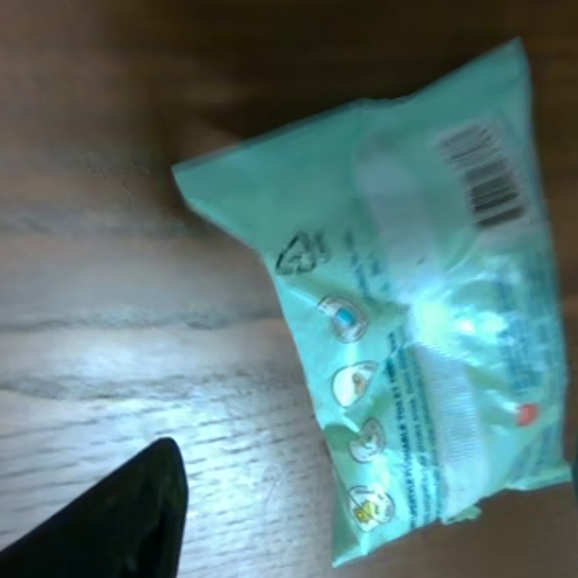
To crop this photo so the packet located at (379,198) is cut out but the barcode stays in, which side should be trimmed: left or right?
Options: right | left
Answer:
left
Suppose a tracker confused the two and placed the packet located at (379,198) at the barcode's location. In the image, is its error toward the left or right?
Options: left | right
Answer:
right
